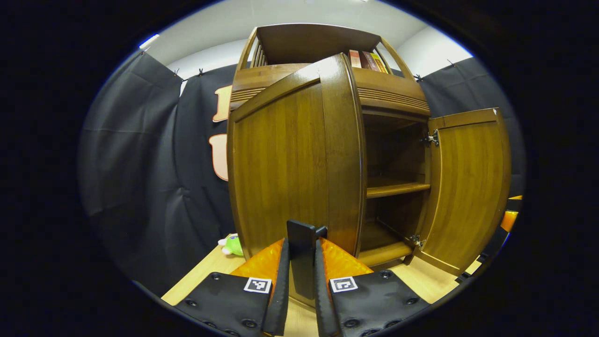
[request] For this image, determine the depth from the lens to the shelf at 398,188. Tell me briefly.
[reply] Roughly 36.9 centimetres from the viewpoint.
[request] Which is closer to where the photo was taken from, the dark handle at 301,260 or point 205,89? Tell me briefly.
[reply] Closer: the dark handle at 301,260
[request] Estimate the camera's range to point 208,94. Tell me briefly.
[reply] Estimated at 81.9 centimetres.
